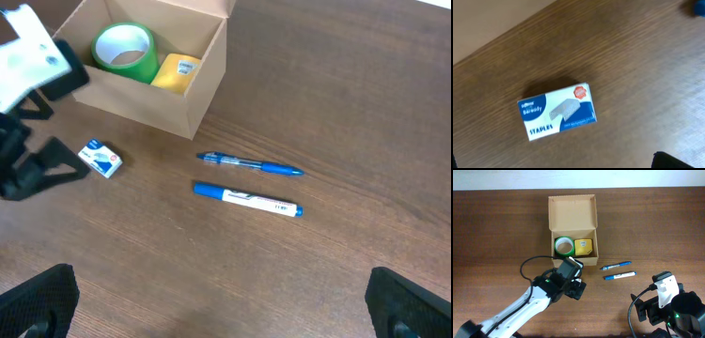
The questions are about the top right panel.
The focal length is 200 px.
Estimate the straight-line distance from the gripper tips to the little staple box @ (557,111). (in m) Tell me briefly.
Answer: The separation between the fingertips and the little staple box @ (557,111) measures 0.053 m.
